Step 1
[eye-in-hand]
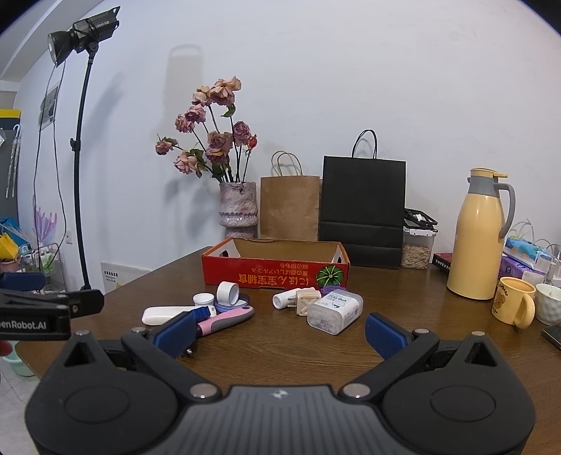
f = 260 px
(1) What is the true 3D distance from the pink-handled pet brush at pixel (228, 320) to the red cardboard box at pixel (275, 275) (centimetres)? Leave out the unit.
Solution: 18.7
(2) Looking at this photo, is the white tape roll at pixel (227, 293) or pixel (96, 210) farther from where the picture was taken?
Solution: pixel (96, 210)
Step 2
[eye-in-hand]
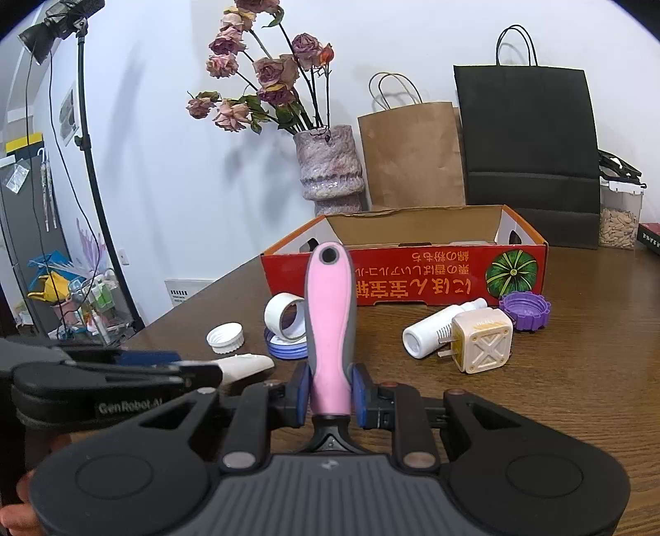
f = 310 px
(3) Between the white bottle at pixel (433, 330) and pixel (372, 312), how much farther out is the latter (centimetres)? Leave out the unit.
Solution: 9.5
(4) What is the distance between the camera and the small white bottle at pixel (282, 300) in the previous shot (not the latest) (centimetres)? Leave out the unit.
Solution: 48.1
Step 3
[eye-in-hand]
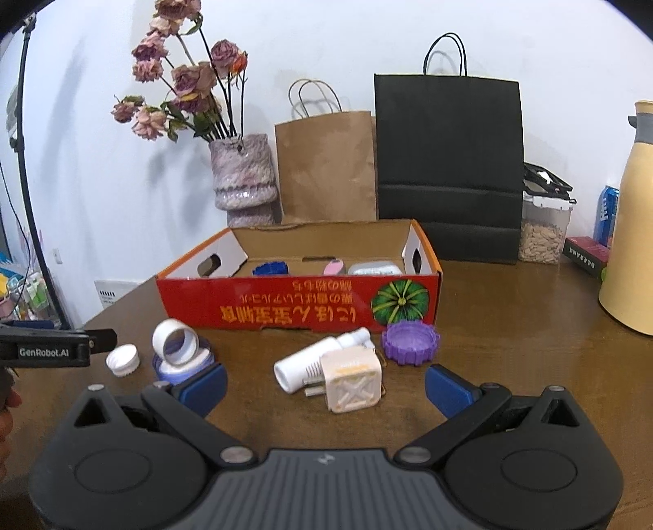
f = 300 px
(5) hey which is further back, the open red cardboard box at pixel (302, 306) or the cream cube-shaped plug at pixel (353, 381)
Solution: open red cardboard box
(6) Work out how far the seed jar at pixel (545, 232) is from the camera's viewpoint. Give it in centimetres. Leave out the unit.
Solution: 43.9
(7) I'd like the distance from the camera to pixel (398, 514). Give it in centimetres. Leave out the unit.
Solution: 4.0
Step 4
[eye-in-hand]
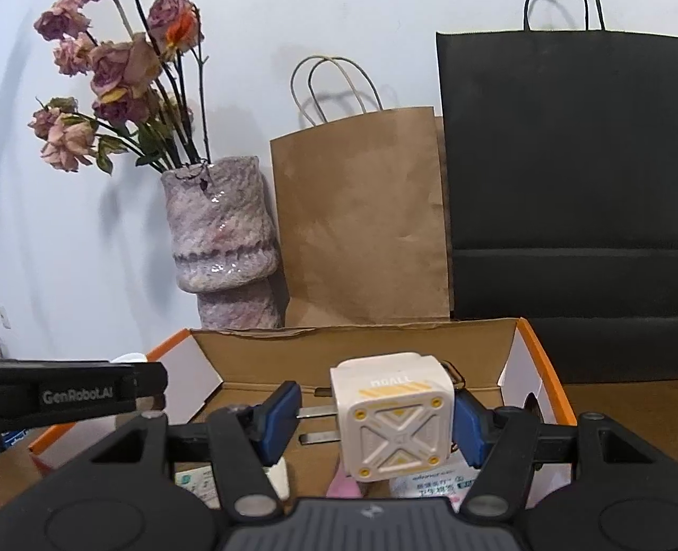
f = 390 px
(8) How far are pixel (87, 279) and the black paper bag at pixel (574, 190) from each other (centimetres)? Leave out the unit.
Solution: 90.9
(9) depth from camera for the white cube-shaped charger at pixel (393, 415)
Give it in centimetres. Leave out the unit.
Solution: 11.7
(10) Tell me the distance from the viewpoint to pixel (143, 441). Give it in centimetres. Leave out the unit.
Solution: 7.6
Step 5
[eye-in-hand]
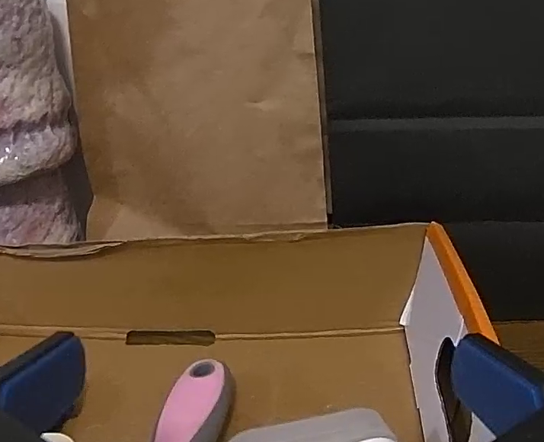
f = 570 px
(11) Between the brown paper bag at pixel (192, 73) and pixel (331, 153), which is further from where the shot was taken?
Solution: brown paper bag at pixel (192, 73)
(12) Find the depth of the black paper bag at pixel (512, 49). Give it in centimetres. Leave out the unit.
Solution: 29.0
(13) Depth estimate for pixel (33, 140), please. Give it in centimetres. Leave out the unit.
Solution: 41.0
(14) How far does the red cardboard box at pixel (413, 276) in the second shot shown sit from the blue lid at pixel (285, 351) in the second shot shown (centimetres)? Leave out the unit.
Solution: 15.3
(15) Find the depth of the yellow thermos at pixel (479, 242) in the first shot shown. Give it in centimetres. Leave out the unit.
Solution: 48.1
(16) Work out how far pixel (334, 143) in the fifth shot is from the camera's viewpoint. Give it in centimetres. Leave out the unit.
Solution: 33.2
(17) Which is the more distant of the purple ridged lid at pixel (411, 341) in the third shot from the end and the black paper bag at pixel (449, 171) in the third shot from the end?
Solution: black paper bag
